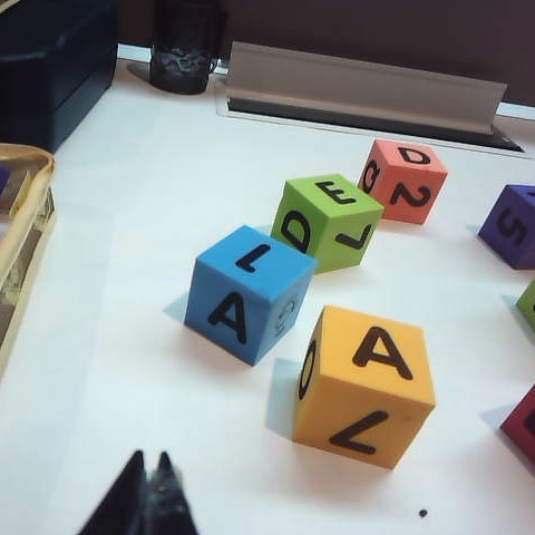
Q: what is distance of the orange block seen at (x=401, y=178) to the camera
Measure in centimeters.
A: It's 42.0 cm away.
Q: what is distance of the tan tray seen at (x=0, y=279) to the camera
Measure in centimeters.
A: It's 24.3 cm away.
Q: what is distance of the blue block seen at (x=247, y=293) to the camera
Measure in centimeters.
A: It's 26.2 cm away.
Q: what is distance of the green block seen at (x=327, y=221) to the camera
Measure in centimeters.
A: It's 33.3 cm away.
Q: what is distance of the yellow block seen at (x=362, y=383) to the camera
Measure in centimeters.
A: It's 21.8 cm away.
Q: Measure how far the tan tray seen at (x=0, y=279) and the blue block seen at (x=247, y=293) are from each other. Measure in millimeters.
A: 122 mm
